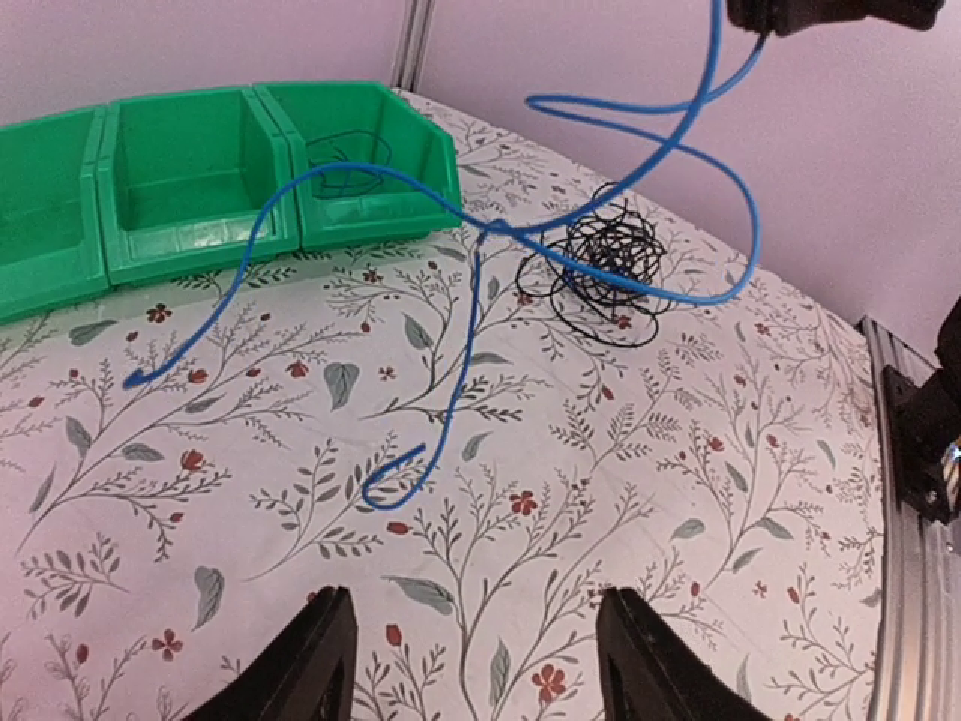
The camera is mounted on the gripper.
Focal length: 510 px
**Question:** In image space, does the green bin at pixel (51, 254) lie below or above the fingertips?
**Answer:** Above.

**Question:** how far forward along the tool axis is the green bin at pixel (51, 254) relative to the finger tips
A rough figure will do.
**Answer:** About 16 centimetres.

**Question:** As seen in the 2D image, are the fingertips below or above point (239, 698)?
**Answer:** Above.

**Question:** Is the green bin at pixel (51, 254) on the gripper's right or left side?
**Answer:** Left.

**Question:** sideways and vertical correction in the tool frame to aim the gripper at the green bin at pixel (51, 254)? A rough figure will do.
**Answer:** 24 centimetres to the left and 4 centimetres up.

